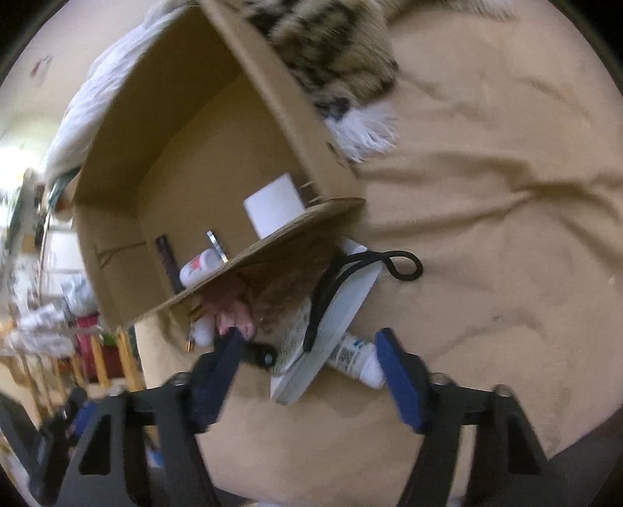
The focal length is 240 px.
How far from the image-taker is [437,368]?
0.14 metres

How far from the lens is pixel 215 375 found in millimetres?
76

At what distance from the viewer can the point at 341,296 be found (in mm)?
155

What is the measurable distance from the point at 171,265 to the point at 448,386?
258 millimetres

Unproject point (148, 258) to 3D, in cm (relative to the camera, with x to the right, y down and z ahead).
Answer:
(-20.3, 0.4, 23.8)

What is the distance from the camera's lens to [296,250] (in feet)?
0.60

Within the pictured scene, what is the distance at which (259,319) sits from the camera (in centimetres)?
18.8

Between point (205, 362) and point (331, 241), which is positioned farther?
point (331, 241)

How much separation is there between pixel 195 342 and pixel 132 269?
4.49 inches

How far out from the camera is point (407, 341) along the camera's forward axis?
0.15 metres

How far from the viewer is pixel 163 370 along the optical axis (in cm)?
24.6

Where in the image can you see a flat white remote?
(331, 324)

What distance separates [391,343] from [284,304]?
0.341 ft

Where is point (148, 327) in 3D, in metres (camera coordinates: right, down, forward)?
(-0.230, 0.098, 0.259)

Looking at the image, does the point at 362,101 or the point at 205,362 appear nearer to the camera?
the point at 205,362

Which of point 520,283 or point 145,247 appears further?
point 145,247

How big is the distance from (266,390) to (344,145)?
21.9 cm

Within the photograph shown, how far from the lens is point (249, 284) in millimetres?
192

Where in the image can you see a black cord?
(389, 263)

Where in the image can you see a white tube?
(356, 361)
